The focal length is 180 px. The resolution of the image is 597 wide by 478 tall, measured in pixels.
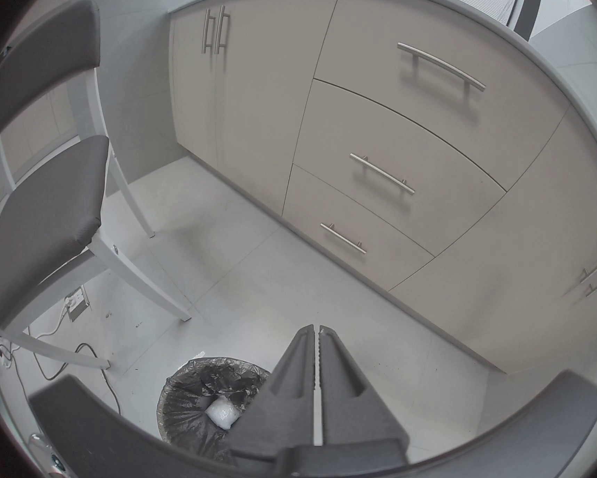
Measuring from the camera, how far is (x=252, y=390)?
0.859ft

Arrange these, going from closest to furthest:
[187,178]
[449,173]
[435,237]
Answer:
1. [449,173]
2. [435,237]
3. [187,178]

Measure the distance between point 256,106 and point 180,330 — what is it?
26.90 inches

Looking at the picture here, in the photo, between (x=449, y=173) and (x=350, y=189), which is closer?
(x=449, y=173)

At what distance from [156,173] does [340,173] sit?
1001 millimetres

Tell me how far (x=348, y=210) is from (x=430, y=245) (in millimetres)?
225

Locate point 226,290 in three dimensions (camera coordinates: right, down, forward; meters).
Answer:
(-0.239, 0.171, 0.574)

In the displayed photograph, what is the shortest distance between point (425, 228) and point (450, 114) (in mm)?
245

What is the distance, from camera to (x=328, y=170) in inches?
16.85

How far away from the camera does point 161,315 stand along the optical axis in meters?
0.469

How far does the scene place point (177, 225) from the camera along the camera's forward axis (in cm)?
67.4

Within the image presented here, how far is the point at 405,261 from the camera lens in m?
0.441

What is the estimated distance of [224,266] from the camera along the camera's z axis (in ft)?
2.038

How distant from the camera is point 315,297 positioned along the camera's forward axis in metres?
0.620

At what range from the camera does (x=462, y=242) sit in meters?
0.311

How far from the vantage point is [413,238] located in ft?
1.279

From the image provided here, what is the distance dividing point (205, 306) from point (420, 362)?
79.3 centimetres

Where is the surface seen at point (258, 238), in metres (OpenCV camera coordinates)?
(-0.162, -0.003, 0.722)

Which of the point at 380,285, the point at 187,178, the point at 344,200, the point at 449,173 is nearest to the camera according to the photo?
the point at 449,173

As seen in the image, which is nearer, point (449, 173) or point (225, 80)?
point (449, 173)

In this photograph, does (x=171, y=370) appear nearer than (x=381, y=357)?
Yes

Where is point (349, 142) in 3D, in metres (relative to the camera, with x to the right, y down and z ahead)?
(0.108, -0.209, 0.351)

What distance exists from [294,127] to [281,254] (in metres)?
0.448
